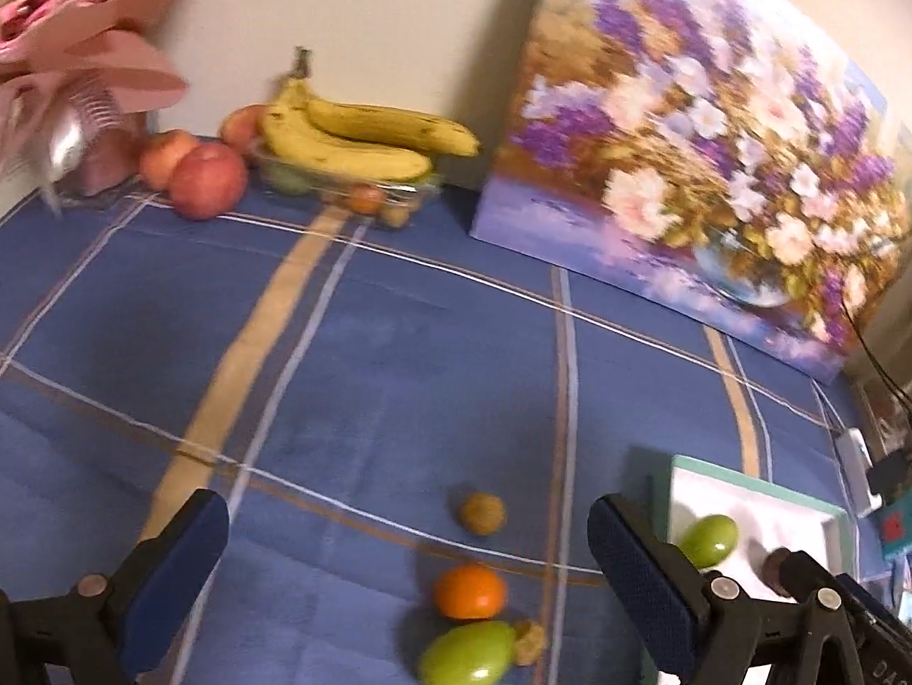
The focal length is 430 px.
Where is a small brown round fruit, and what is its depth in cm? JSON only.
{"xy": [481, 510], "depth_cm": 22.9}
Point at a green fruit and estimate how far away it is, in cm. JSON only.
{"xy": [465, 660], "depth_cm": 16.7}
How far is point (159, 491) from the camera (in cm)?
21.6
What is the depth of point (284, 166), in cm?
36.3
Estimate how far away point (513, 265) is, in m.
0.40
